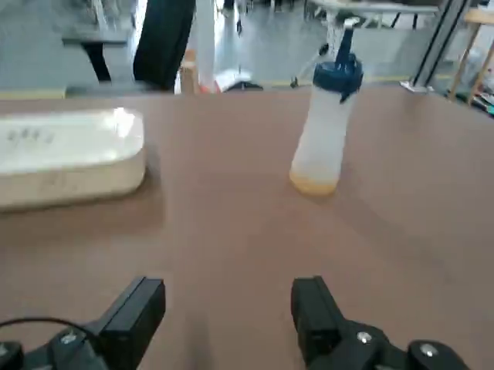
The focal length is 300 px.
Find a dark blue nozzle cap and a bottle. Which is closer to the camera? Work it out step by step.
Dark blue nozzle cap: at (340, 76), depth ~ 30.2 cm
Bottle: at (316, 165), depth ~ 37.2 cm
Comparison: 30.2 < 37.2
Closer: dark blue nozzle cap
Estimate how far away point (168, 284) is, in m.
0.283
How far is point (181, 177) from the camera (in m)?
0.412
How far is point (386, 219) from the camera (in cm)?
37.6
